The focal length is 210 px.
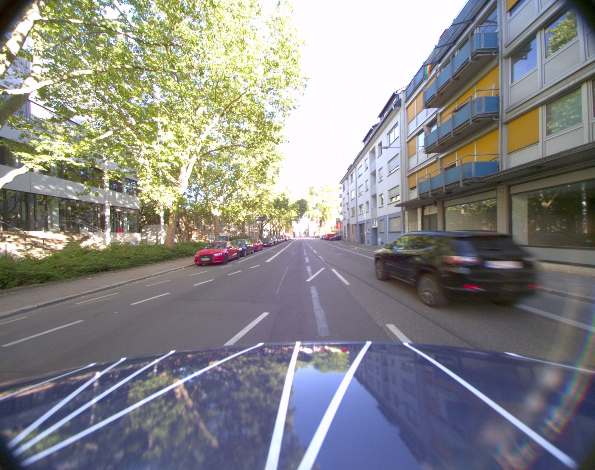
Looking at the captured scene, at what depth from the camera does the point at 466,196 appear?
11.0 m

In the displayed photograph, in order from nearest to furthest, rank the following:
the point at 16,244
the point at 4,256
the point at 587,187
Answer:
1. the point at 587,187
2. the point at 4,256
3. the point at 16,244

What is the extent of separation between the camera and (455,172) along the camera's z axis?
981 cm

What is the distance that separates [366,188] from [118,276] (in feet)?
87.2

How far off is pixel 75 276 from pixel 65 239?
34.3ft

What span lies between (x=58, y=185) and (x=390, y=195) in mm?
30434

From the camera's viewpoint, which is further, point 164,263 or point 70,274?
point 164,263

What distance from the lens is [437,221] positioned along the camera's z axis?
13.5 m

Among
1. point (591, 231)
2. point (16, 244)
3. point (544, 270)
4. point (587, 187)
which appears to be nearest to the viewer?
point (544, 270)

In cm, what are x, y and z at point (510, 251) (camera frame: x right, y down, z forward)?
(307, 20, 302)

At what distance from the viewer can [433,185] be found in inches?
449

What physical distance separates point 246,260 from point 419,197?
12238 millimetres

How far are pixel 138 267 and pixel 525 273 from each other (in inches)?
562

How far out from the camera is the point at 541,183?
7606 mm

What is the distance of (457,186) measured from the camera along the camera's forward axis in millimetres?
9742

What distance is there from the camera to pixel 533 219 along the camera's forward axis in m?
12.7

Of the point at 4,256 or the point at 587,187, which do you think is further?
the point at 4,256

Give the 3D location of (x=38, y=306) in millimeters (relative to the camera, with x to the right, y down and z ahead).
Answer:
(-6926, 1836, 5564)

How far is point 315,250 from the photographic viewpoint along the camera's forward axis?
22.7 meters

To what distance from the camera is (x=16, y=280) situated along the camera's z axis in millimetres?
6402

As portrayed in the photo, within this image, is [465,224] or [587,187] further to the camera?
[465,224]

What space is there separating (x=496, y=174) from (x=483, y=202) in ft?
4.96

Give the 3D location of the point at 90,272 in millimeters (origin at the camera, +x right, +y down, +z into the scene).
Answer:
(-8617, 1462, 8631)
